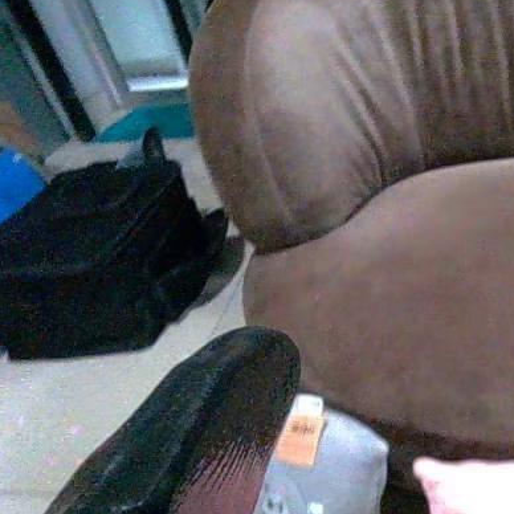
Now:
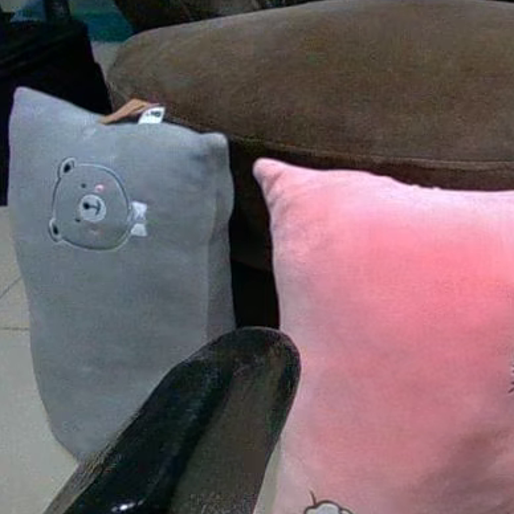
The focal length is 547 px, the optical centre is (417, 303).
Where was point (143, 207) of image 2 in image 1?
[319, 506]
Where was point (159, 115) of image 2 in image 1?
[319, 405]
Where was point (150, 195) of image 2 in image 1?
[324, 496]
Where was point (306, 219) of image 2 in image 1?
out of view
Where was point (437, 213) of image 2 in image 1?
out of view
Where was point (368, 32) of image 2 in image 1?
[492, 291]
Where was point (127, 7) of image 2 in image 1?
[254, 238]
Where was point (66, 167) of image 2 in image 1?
hidden
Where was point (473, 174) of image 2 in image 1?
out of view
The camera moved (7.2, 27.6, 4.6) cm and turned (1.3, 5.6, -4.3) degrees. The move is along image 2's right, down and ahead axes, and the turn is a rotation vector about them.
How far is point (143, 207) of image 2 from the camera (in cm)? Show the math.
Same point in image 1: (319, 506)
Lens distortion: small
Without the rotation = (319, 506) rotated by (-1.3, -5.6, 4.3) degrees = (245, 515)
Parallax in y = 515 − 207 = 308 px
Pixels from centre = 515 − 303 = 212 px
Depth = (focal length × move down − pixels from centre × move ahead) / parallax = (547 × 27.6 − 212 × 4.6) / 308 = (15097.2 − 975.2) / 308 = 14122 / 308 = 45.9 cm
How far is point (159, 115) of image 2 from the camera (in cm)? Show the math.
Same point in image 1: (319, 405)
Lens distortion: small
Without the rotation = (319, 405) rotated by (-1.3, -5.6, 4.3) degrees = (254, 411)
Parallax in y = 411 − 115 = 296 px
Pixels from centre = 411 − 303 = 108 px
Depth = (focal length × move down − pixels from centre × move ahead) / parallax = (547 × 27.6 − 108 × 4.6) / 296 = (15097.2 − 496.8) / 296 = 14600.4 / 296 = 49.3 cm
